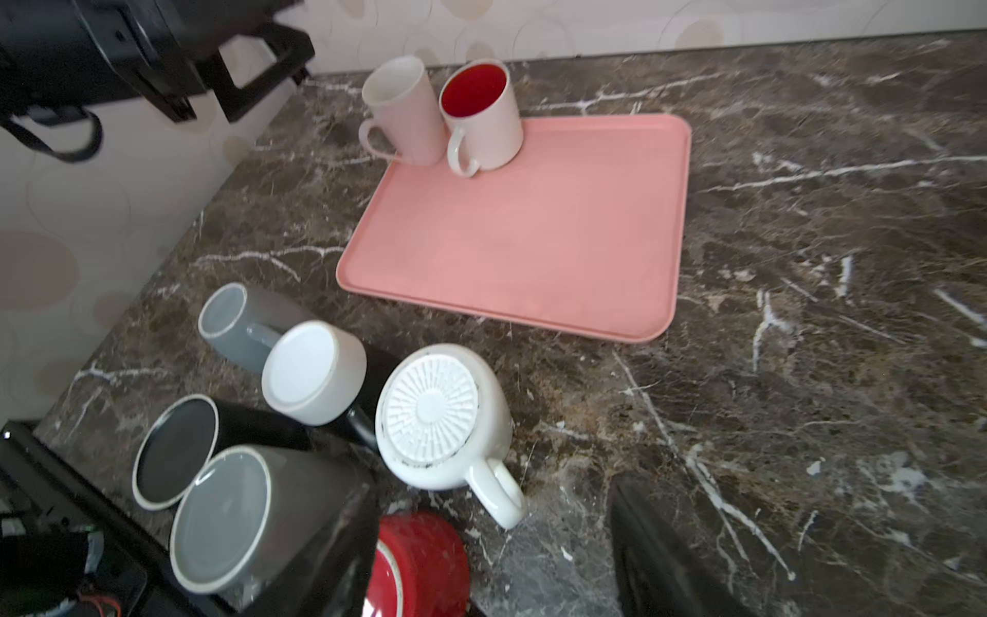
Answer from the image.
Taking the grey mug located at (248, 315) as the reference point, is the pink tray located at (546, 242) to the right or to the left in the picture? right
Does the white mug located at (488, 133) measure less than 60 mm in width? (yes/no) no
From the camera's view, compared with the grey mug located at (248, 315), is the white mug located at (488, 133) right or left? right
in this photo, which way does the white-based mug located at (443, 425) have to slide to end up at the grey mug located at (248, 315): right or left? left
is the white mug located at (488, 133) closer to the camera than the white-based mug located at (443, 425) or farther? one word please farther
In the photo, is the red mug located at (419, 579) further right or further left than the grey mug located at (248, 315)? right
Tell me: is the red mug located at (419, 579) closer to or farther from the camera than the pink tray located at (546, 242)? closer
